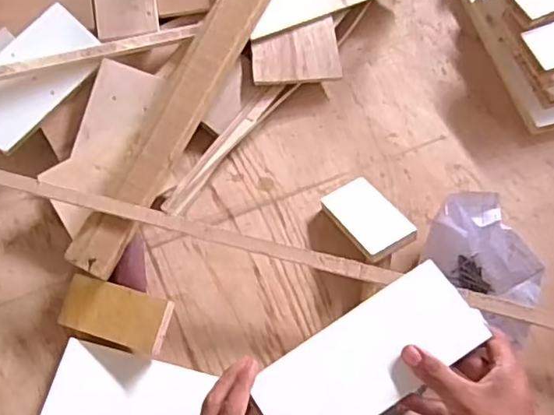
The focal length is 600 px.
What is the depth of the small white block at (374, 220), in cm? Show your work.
Opposite edges: (342, 185), (400, 249)
Actual size ≈ 10.3 cm
Size in pixels = √((400 - 342)² + (249 - 185)²) = 86 px
Distance = focal length · actual size / size in pixels = 600 · 10.3 / 86 = 71.9 cm
